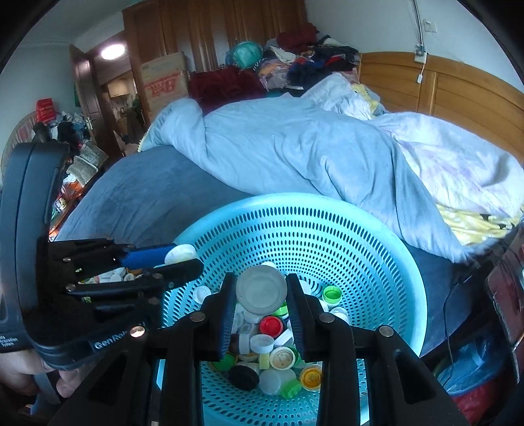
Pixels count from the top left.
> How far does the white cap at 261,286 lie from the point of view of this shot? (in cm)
11.4
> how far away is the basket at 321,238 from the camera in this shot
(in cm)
33.8
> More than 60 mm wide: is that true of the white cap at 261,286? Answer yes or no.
no
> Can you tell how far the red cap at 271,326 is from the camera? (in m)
0.244
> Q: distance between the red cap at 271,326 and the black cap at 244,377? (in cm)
8.1
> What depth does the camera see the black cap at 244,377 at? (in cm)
19.9
